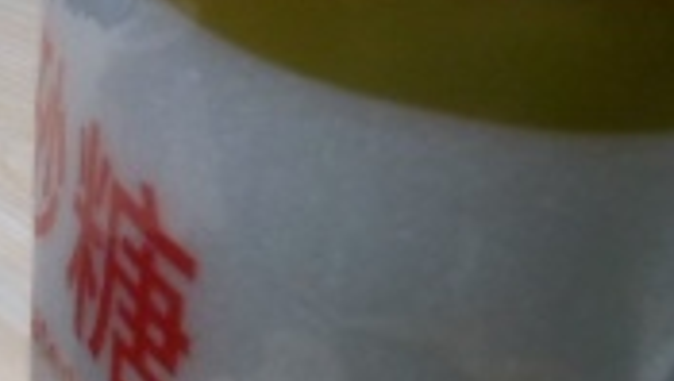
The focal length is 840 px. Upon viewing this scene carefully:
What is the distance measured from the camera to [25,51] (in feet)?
1.23

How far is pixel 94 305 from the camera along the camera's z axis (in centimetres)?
7.1

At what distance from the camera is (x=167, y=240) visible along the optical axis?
63 millimetres

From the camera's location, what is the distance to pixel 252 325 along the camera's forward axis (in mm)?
60

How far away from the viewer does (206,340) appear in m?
0.06

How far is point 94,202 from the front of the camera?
2.73 inches
